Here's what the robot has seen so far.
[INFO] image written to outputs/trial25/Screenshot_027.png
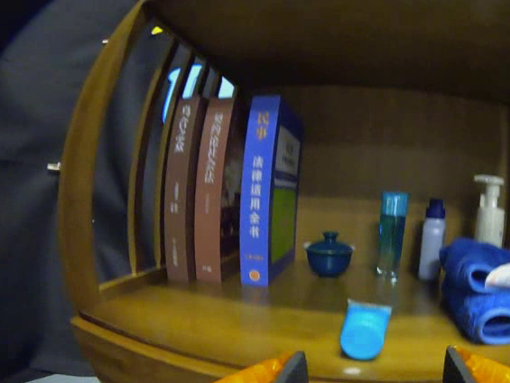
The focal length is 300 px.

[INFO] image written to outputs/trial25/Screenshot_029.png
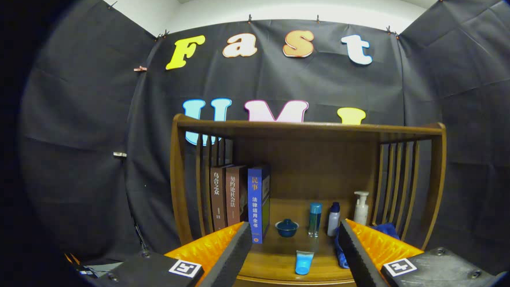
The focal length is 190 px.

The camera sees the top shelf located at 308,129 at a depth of 32.0 centimeters.
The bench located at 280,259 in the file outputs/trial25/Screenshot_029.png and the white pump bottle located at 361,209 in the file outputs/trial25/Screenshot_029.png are 30.2 centimeters apart.
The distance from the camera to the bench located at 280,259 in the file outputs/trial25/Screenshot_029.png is 40.4 centimeters.
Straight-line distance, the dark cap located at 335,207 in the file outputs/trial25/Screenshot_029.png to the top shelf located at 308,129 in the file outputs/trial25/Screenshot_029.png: 35.2 centimeters.
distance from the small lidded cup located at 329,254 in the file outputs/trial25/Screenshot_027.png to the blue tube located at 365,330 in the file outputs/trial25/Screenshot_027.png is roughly 21.4 centimeters
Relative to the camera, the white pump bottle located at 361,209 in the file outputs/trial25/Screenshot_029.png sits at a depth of 48.3 centimeters.
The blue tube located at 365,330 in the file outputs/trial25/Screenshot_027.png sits 15.9 centimeters from the camera.
